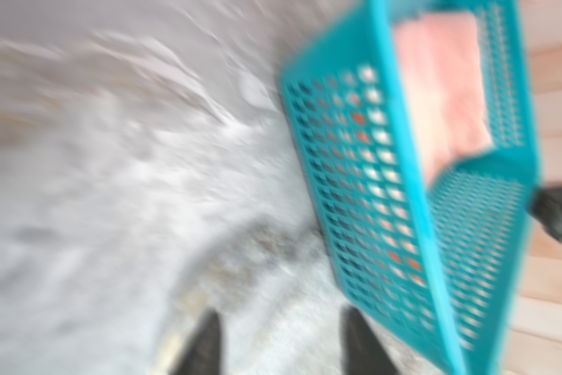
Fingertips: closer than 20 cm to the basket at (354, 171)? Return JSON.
{"value": true}
